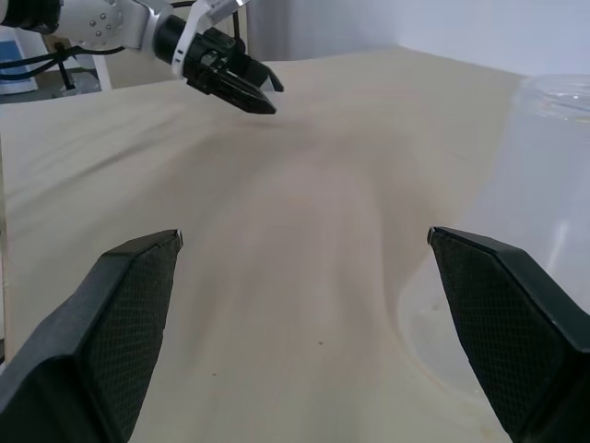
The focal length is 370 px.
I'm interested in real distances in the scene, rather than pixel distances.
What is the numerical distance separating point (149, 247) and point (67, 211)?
0.937 ft

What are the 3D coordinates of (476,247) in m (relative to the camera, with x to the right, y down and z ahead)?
(0.041, 0.006, 0.080)

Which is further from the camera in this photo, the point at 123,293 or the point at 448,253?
the point at 448,253

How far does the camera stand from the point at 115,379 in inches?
2.48

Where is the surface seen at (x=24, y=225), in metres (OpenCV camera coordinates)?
(-0.222, 0.004, 0.301)

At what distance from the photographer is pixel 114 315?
63 millimetres

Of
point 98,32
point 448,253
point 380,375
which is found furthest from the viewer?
point 98,32

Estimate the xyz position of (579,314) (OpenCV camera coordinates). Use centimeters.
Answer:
(4.8, 1.6, 6.0)

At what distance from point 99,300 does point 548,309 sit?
77 millimetres

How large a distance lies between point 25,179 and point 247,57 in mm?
261

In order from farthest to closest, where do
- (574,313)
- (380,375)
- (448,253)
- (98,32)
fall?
(98,32) → (380,375) → (448,253) → (574,313)

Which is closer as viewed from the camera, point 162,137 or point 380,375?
point 380,375

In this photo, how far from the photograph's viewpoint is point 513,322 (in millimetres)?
67

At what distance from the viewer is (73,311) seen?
6.0 centimetres

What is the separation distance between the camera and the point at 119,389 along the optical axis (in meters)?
0.064

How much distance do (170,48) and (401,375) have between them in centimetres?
36.4

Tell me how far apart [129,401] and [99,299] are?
21 mm

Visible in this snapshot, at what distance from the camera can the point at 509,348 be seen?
2.67 inches

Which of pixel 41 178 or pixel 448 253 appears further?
pixel 41 178

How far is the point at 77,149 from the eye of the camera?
0.411 meters

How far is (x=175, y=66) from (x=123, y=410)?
372mm

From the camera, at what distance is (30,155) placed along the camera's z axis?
0.405m

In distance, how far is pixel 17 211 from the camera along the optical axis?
1.045 ft
